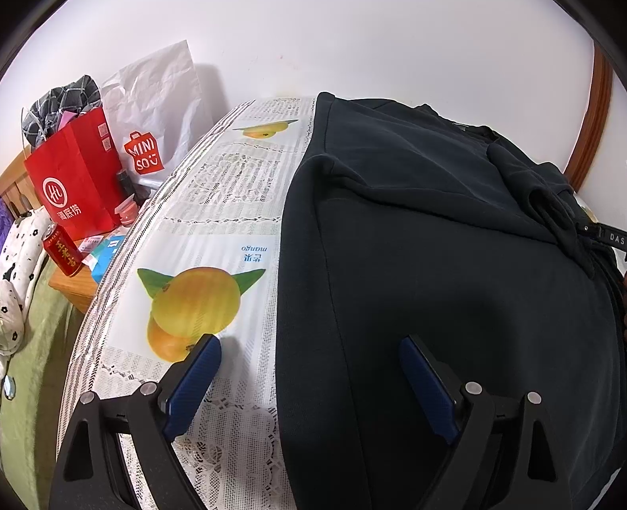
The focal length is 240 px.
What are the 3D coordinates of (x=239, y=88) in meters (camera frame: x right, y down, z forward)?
(-0.153, -0.353, 0.412)

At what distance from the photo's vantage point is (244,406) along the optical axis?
0.289ft

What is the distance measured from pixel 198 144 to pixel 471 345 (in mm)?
341

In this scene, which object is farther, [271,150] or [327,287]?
[271,150]

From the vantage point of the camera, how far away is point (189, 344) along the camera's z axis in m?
0.105

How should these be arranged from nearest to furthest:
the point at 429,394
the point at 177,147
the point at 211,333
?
the point at 429,394
the point at 211,333
the point at 177,147

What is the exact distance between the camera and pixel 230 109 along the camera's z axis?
0.447m

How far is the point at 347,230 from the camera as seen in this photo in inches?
5.96

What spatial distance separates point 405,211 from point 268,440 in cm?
16.7

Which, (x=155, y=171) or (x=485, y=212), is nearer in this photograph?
(x=485, y=212)

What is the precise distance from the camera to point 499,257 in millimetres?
148

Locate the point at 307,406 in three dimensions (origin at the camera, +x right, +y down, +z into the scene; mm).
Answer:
(-2, 60, 84)

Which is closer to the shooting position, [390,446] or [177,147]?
[390,446]

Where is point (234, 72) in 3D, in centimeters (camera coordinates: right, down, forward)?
(-16.0, -38.1, 38.3)

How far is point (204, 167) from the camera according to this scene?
0.221 m

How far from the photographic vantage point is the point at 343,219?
0.157m

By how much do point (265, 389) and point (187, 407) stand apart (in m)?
0.038

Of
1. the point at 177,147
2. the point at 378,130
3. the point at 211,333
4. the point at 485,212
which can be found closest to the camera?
the point at 211,333

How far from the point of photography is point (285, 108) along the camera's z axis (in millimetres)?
350

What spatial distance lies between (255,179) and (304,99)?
0.998 ft

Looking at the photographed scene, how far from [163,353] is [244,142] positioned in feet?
0.787

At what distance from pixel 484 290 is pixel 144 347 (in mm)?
204

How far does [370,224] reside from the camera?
0.514 ft
